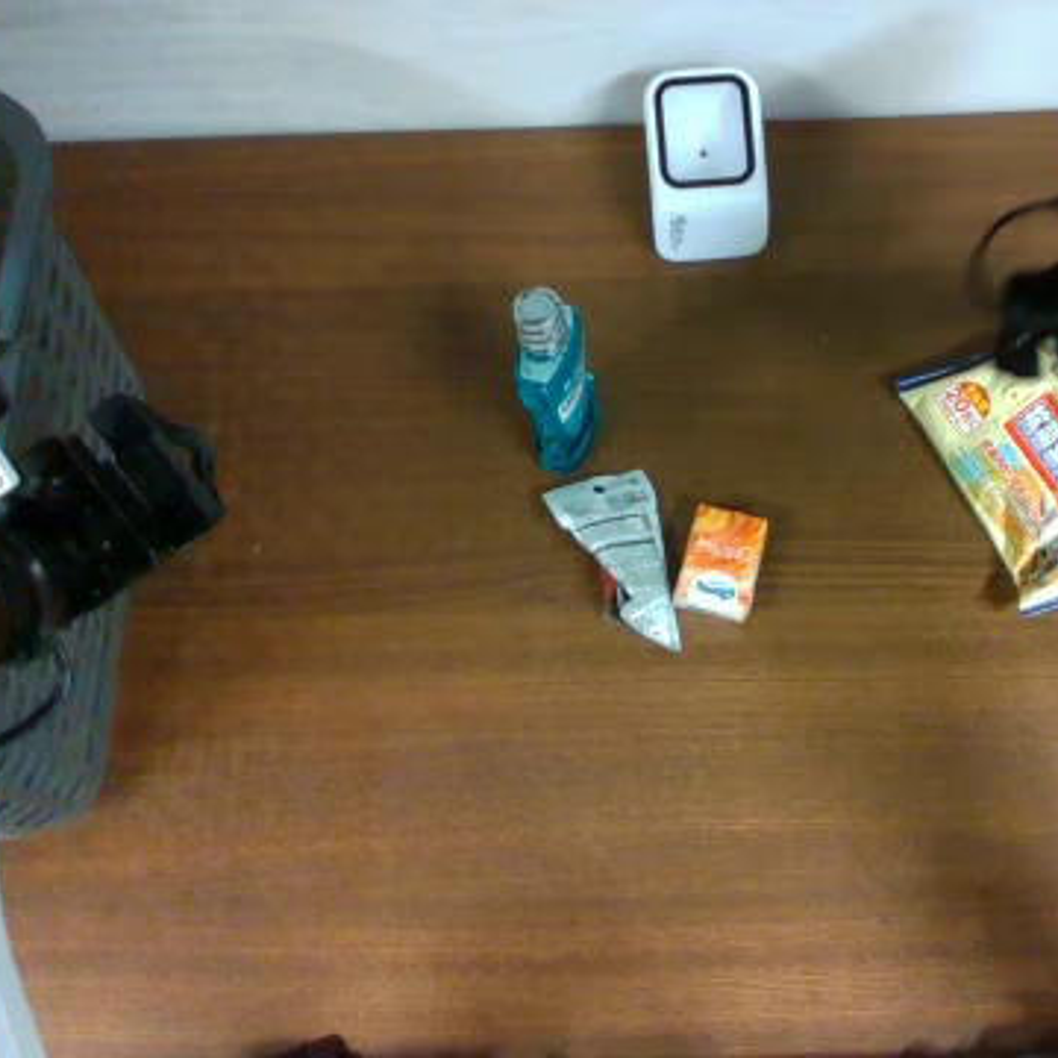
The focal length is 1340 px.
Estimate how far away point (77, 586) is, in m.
0.549
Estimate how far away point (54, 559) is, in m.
0.530
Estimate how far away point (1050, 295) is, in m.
0.822
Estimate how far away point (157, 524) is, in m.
0.566
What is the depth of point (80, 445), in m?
0.546
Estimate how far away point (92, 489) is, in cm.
54.4
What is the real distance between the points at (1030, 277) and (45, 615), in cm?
58.6
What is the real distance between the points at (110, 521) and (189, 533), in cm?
3.3
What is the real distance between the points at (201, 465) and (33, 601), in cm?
11.5
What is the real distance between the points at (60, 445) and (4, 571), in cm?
6.4
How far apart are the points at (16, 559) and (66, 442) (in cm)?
5.6
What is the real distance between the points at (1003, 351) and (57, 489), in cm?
58.3
